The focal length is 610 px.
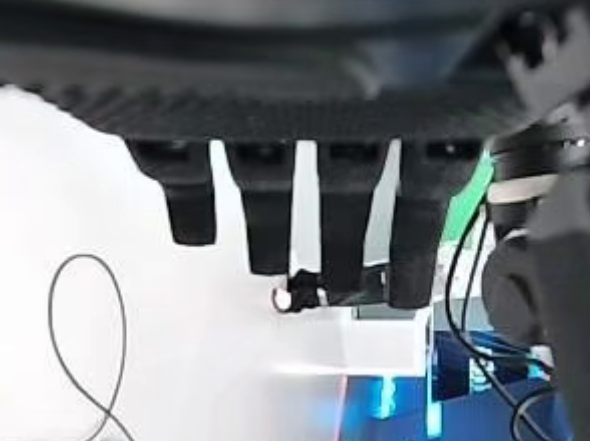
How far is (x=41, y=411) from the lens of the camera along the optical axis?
4.007 ft

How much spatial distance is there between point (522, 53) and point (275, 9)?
0.078 feet

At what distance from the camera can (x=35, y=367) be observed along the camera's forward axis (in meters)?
1.22

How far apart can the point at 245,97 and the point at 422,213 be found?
76mm

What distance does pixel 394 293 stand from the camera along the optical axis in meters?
0.16

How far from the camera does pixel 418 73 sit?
64 millimetres

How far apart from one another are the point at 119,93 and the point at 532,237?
50mm

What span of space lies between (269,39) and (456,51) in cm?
1.8

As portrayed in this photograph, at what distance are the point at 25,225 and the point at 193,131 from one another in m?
1.27

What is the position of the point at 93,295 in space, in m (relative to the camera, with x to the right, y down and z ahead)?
(-0.475, 0.177, 1.421)

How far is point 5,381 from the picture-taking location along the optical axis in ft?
3.73

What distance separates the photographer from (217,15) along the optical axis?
0.06 meters

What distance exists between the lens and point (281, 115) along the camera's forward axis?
7.8cm

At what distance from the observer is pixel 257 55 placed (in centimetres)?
6.2

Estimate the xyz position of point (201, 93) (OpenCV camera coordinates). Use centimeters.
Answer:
(-1.0, -1.4, 7.0)

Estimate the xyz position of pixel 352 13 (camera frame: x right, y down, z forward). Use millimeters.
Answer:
(5, -18, 57)

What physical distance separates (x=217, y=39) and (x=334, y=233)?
0.325 ft

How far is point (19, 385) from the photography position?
1.17 meters
